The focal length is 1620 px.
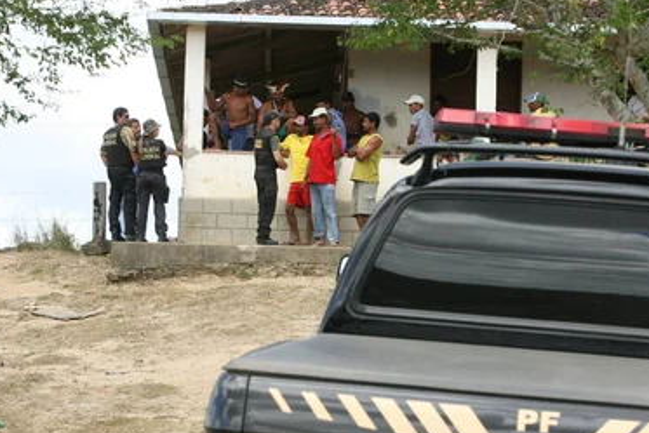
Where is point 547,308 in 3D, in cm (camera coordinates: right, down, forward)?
(71, 29, 517)

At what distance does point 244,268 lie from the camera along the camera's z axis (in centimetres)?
2070

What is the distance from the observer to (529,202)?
5273 mm

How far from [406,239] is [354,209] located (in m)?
15.6

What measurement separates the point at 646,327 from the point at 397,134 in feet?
62.7

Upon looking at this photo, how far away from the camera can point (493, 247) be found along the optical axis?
5.24 m

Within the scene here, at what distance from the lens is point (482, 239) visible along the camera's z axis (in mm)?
5252

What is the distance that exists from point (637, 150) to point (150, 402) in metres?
9.58

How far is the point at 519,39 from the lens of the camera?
2325cm

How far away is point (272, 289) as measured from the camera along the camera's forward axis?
19.5 meters

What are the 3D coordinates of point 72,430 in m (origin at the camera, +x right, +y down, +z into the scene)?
(-2.14, 1.81, 13.64)

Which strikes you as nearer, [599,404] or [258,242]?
[599,404]

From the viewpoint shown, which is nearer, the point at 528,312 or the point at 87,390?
the point at 528,312

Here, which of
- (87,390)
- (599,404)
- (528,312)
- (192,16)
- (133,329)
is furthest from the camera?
(192,16)

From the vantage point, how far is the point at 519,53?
51.1 feet

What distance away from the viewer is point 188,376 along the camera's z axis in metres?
16.2

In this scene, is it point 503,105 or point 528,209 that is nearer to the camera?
point 528,209

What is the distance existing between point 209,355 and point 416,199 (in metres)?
12.0

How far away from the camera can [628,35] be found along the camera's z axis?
1495 centimetres

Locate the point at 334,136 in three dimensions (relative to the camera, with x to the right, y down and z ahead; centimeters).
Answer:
(13, -101, 2046)

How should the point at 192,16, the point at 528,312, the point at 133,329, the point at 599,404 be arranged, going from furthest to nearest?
the point at 192,16 > the point at 133,329 > the point at 528,312 > the point at 599,404

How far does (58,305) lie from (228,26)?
509 cm

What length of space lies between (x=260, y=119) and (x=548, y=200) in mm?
16713
